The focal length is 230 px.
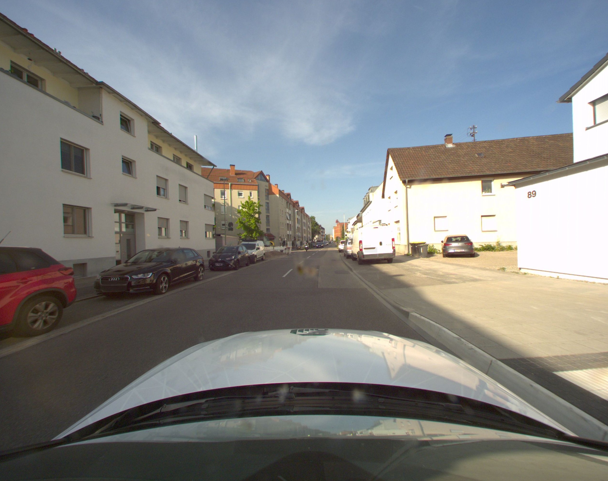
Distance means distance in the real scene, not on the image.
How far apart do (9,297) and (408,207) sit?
20.5 meters

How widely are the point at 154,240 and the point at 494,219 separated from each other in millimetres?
24784

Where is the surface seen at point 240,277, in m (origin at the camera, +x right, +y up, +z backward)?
(-2.88, -1.64, -10.58)

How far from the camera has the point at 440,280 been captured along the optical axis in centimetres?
777

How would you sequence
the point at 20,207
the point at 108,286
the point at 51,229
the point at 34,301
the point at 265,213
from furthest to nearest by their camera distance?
the point at 265,213 → the point at 51,229 → the point at 20,207 → the point at 108,286 → the point at 34,301

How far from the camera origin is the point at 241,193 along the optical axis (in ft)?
147

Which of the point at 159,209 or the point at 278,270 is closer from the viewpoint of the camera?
the point at 278,270

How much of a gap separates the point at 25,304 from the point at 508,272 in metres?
12.6

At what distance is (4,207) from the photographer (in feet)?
26.4

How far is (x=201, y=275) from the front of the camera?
10.00m

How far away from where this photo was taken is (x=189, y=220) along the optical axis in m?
19.1

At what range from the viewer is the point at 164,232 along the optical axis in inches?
651

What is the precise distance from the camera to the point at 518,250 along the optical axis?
8.08 metres

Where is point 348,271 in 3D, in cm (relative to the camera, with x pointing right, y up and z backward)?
(235, -157, -1212)

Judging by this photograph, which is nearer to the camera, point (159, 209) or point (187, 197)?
point (159, 209)

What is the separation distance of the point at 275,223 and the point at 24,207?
42.3m

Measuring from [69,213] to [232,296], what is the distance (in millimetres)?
9310

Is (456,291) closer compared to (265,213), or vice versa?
(456,291)

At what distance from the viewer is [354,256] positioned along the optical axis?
16200mm

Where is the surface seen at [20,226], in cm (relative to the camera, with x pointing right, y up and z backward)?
(-1014, 49, -845)

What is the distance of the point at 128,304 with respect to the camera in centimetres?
600

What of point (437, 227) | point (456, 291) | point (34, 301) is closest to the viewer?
point (34, 301)

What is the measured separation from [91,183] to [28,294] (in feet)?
31.7
